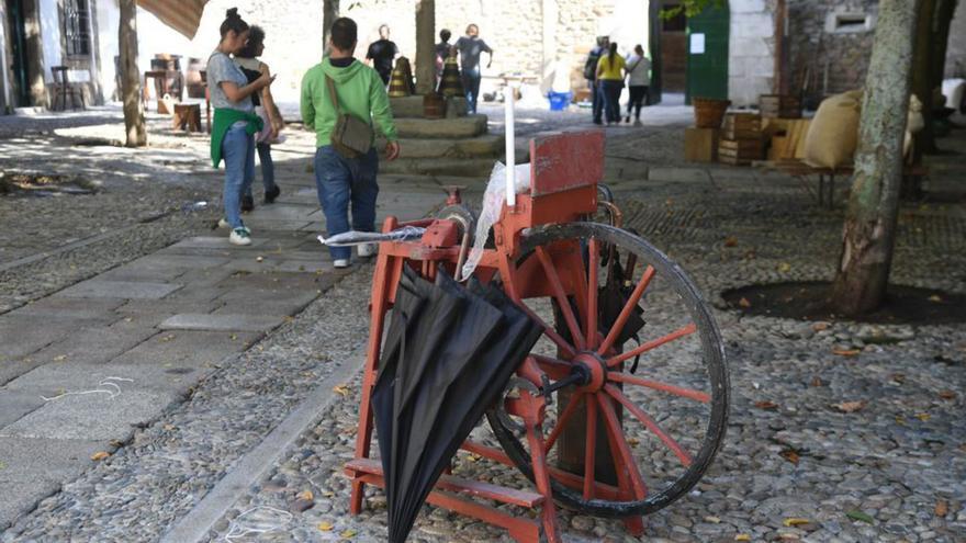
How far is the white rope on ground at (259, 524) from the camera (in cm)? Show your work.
Opposite edges: (231, 524), (291, 524)
Real size ≈ 18.2 cm
Apparent size = 291 − 231 = 60 px
Focal length ≈ 1210 px
Depth = focal length × real size ÷ apparent size = 1210 × 18.2 ÷ 60 = 367.0 cm
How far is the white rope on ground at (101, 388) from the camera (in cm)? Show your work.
Opposite edges: (41, 396), (122, 389)
Real size ≈ 34.4 cm
Apparent size = √((122 − 41)² + (396 − 389)²) = 81 px
Depth = focal length × real size ÷ apparent size = 1210 × 34.4 ÷ 81 = 513.9 cm
